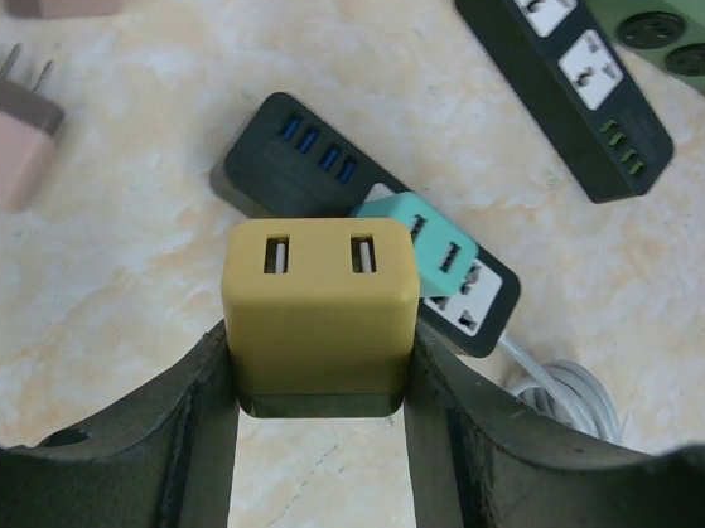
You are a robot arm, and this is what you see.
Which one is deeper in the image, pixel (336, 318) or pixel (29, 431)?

pixel (29, 431)

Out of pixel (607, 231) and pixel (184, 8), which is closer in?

pixel (184, 8)

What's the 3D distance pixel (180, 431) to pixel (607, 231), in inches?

13.2 in

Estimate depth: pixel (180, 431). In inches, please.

3.1 in

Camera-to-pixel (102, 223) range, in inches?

8.9 in

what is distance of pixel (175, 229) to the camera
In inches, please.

9.4 in

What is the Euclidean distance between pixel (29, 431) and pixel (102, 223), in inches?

3.5 in

